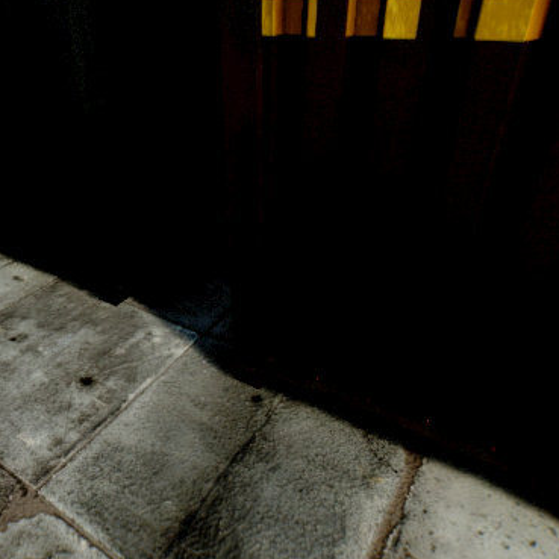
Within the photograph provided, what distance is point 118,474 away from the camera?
10.0 feet

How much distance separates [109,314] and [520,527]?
3527mm

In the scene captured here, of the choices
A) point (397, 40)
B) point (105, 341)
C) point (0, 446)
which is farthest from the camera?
point (105, 341)

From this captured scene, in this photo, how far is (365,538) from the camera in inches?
113

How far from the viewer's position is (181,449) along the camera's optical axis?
3268 mm

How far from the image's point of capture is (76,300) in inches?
184

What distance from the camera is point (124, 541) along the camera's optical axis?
2703 mm

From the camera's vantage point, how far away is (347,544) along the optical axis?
9.25 feet

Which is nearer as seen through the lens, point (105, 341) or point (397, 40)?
point (397, 40)

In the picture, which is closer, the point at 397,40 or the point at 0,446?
the point at 397,40

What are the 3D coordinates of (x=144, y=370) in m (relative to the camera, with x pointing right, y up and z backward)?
(-1.14, -0.76, -3.89)

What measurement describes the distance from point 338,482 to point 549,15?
2619 mm

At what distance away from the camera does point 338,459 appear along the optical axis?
330 centimetres

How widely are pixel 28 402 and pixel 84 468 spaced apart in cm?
85

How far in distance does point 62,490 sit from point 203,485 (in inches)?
36.0

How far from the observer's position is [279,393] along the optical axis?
377 centimetres

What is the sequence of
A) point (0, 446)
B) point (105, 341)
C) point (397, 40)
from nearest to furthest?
1. point (397, 40)
2. point (0, 446)
3. point (105, 341)

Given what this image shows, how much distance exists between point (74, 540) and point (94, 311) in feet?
7.58

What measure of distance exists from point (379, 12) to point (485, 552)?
2818 mm

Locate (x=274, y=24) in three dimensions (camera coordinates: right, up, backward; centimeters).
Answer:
(-5, 124, -242)

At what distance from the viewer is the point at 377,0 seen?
86.3 inches

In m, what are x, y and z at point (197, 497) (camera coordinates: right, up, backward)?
(-0.53, -1.37, -2.98)
